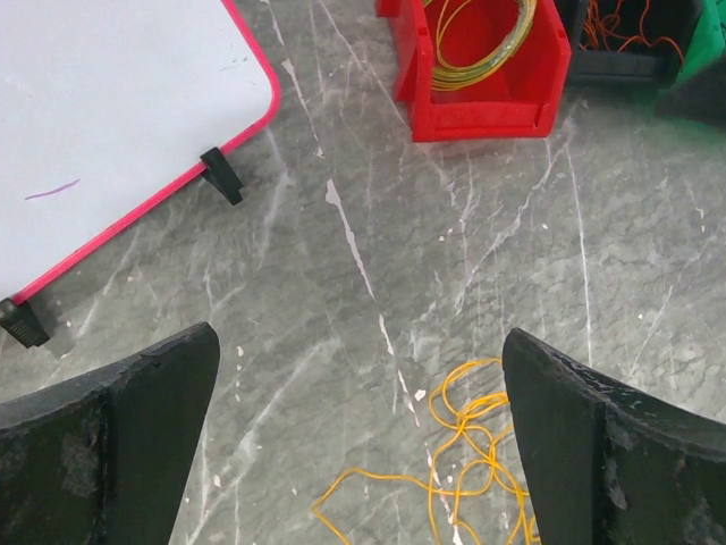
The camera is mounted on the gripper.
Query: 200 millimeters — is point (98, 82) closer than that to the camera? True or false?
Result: false
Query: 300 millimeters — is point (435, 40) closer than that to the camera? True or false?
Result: false
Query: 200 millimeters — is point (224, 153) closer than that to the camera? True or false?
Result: false
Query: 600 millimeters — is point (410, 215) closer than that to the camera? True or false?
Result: true
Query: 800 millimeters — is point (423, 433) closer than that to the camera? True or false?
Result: true
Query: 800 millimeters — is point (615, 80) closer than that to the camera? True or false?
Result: true
